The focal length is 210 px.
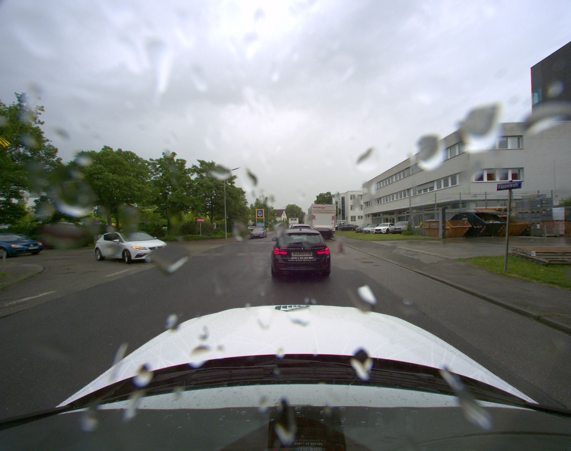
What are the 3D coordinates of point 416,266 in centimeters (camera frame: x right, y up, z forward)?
(480, -157, 809)

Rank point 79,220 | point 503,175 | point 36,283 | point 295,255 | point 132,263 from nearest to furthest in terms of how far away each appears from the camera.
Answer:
point 295,255, point 36,283, point 132,263, point 79,220, point 503,175

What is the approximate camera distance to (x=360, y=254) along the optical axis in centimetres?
1149

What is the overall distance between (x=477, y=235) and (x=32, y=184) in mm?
40821

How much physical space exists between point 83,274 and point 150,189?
1496 centimetres

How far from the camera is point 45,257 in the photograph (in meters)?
12.5

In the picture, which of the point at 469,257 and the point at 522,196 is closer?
the point at 469,257

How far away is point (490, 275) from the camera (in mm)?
6265

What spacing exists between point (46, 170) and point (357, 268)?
111ft

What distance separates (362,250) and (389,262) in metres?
4.51

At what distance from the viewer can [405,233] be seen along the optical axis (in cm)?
2172

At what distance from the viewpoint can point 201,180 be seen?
92.2 ft

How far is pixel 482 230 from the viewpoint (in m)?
16.9

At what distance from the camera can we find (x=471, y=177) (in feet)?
80.8

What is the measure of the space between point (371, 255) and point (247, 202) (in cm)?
3394

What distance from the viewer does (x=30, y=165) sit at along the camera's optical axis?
23.1 metres

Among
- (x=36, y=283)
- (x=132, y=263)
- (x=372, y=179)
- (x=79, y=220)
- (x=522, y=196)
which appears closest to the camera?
(x=36, y=283)

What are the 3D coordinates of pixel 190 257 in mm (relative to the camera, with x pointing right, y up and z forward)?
(-5175, -1694, 11162)

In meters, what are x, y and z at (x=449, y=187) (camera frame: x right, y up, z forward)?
(20.68, 4.73, 27.61)

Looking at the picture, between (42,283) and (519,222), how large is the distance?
29.1 meters

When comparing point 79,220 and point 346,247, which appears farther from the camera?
point 79,220

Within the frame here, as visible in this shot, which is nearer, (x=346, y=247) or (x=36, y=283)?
(x=36, y=283)

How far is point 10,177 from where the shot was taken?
18571 mm
